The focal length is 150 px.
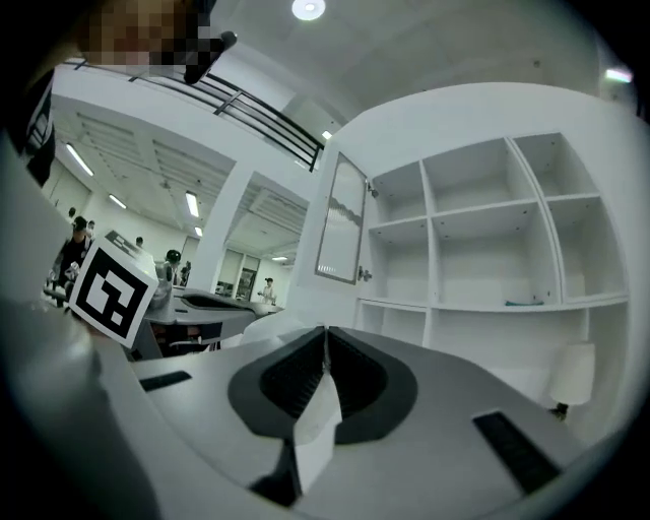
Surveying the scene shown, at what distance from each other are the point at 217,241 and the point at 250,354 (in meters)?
1.557

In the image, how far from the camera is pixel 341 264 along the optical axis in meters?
0.566

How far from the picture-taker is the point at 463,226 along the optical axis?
0.483 metres

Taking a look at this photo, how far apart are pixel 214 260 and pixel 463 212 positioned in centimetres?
170.6

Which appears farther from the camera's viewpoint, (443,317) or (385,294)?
(385,294)

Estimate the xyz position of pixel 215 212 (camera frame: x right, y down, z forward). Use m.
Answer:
(-1.058, -0.417, 1.253)

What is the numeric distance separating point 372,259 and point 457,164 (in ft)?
2.026

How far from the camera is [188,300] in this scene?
0.469 ft

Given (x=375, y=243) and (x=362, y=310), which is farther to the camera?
(x=375, y=243)

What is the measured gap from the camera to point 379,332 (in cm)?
71.4

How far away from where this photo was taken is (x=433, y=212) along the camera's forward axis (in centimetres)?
53.7

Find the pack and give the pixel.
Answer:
(255, 329)

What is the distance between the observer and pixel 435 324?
47.2 cm

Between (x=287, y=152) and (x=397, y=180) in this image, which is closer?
(x=397, y=180)

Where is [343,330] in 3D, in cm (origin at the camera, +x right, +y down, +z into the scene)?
(1.2, 5.2, 10.1)

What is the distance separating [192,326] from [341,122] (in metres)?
4.643

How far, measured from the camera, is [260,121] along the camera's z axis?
1.825 m

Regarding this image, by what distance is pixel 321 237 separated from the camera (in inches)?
20.20
